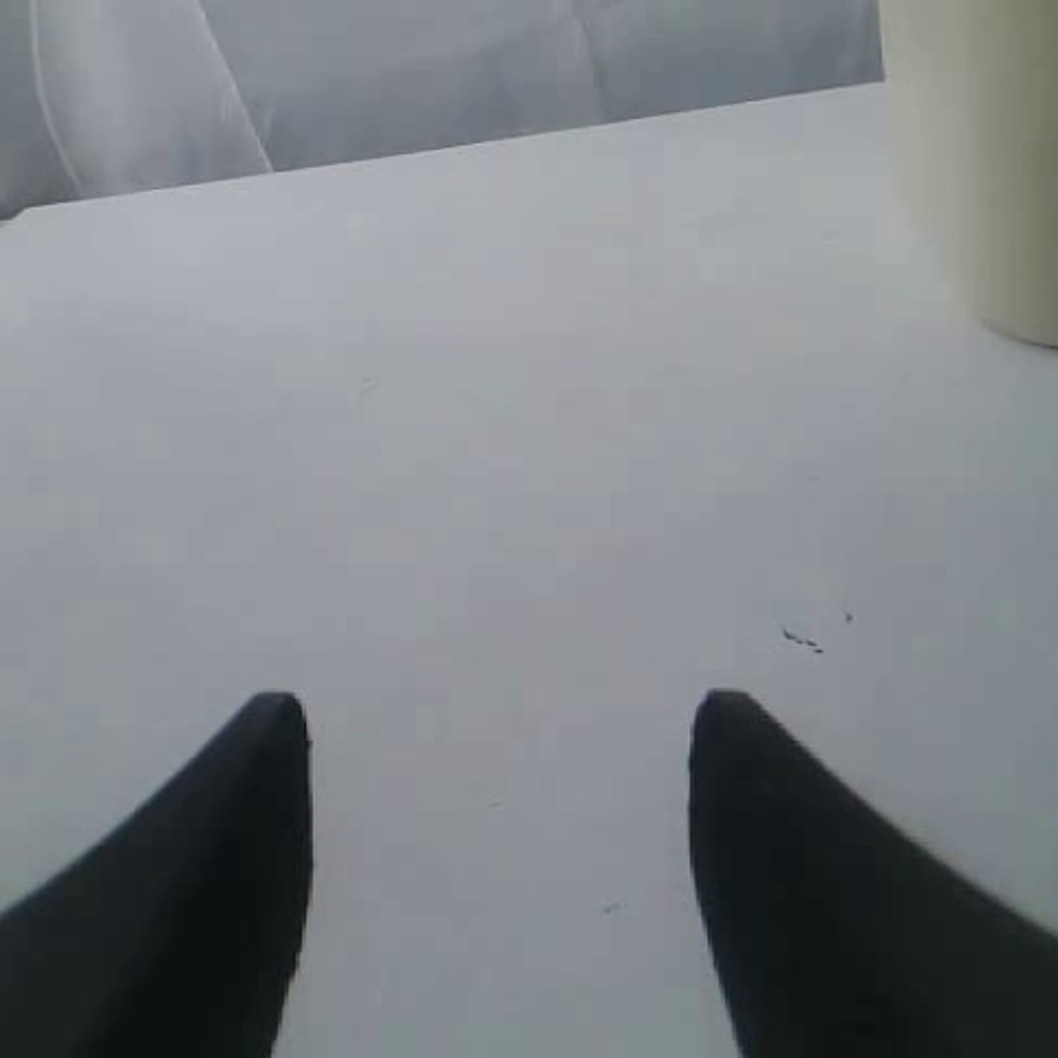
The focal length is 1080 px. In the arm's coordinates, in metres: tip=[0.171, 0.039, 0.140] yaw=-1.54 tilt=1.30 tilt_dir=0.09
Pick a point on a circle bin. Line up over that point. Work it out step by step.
Circle bin: pixel (1039, 175)
Going straight down, the gripper lands: below the image
Offset right in the image ≈ 0.168 m
Offset up in the image ≈ 0.266 m
Image right, in the arm's axes = (cos(yaw), sin(yaw)) = (cos(-1.54), sin(-1.54)) = (0.031, -1.000)
Image up, in the arm's axes = (-sin(yaw), cos(yaw)) = (1.000, 0.031)
Move = offset right · image right + offset up · image up = 0.168 · (0.031, -1.000) + 0.266 · (1.000, 0.031) = (0.271, -0.160) m
Target = tip + move = (0.171, 0.039) + (0.271, -0.160) = (0.442, -0.121) m
Length of the move = √(0.271² + (-0.160)²) = 0.315 m
Lined up before moving (within 0.02 m)? 0.315 ≥ 0.02, so no
